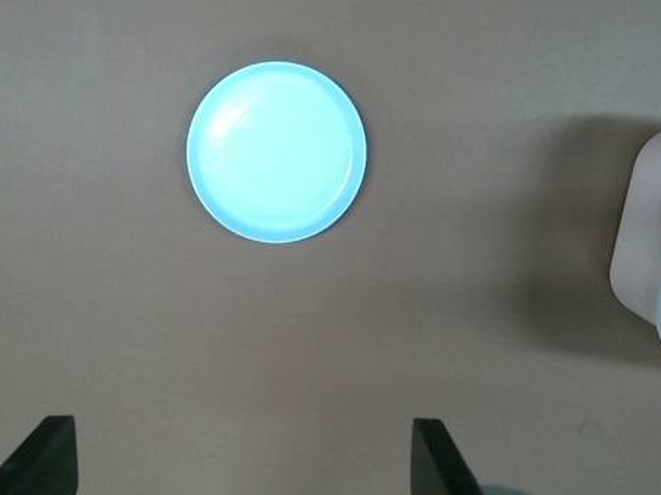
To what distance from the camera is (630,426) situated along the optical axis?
0.666 metres

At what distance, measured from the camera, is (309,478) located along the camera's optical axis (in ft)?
2.176

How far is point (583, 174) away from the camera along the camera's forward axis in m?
0.617

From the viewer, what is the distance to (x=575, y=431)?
0.665m

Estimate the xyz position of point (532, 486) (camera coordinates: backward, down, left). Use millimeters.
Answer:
(-675, 273, -229)

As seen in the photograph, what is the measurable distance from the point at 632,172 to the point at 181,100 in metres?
0.477

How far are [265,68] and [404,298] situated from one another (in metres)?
0.286

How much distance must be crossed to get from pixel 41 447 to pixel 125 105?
0.522 m

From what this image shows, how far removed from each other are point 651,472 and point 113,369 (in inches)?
24.37

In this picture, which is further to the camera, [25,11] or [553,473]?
[553,473]

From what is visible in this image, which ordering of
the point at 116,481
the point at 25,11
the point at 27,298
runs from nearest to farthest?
the point at 25,11 → the point at 27,298 → the point at 116,481

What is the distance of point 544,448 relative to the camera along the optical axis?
66.7cm

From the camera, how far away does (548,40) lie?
0.593m

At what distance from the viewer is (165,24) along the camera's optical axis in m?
0.574

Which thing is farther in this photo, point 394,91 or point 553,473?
point 553,473

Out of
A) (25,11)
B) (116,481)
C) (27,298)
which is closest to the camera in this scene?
(25,11)

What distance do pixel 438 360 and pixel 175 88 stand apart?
41.0 centimetres

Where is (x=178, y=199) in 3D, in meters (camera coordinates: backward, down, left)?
(-0.604, -0.053, 0.165)

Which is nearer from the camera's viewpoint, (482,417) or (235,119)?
(235,119)

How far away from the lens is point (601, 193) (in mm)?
621

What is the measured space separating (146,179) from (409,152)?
0.926 feet

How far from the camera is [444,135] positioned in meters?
0.604

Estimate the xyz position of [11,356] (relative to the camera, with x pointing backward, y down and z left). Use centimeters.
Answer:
(-62.7, 12.6, 36.9)
